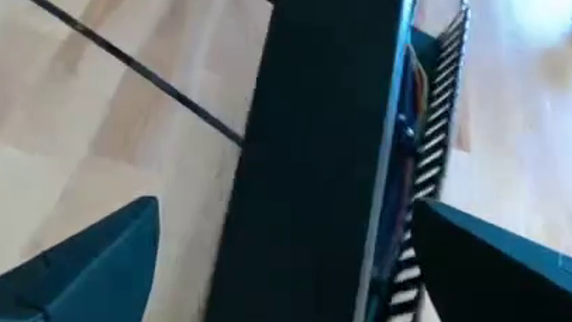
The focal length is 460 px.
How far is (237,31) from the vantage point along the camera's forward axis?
33.7 centimetres

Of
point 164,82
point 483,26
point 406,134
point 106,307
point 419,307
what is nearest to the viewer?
point 106,307

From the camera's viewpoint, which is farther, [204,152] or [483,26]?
[483,26]

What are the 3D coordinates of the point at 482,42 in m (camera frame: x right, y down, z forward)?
(0.181, -0.110, 0.435)

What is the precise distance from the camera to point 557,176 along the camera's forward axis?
1.275ft

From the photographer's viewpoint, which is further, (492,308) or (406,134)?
(406,134)

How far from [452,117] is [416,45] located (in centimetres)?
10.3

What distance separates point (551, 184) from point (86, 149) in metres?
0.351

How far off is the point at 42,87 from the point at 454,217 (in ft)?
0.831

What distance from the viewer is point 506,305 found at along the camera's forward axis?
3.03 inches

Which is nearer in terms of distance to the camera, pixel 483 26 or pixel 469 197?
pixel 469 197

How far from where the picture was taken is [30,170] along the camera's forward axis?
0.788 ft

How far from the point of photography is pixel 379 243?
0.295 metres

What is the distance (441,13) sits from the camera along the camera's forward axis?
43.4cm

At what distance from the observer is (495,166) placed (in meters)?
0.368

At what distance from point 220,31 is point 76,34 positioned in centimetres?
10.1

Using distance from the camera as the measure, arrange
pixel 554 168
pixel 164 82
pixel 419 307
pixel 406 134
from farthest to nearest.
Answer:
pixel 554 168, pixel 406 134, pixel 164 82, pixel 419 307

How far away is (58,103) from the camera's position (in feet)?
0.860

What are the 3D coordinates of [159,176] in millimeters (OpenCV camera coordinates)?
(-75, 9, 266)

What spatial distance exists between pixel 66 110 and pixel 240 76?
0.387 feet

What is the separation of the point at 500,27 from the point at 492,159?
0.163 m

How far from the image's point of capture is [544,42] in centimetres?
47.0

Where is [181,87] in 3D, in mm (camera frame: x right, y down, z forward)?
(-70, -49, 298)
